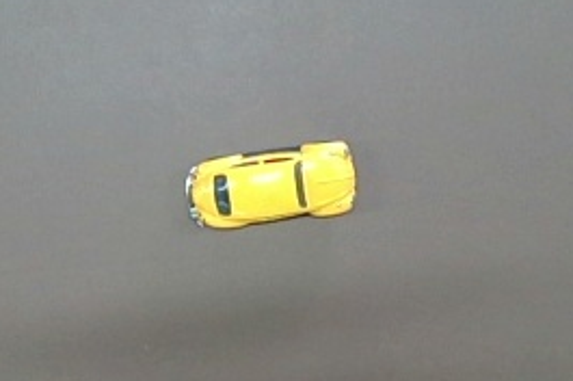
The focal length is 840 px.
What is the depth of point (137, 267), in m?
0.57
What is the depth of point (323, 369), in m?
0.57
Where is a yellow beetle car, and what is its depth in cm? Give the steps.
Position in the image: (241, 189)
Edges: (186, 196), (354, 175)
Size in pixels = √((354 − 186)² + (196 − 175)²) = 169 px
Real size ≈ 10.9 cm
Depth = focal length × real size ÷ size in pixels = 840 × 10.9 ÷ 169 = 54.2 cm
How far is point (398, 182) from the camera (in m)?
0.56
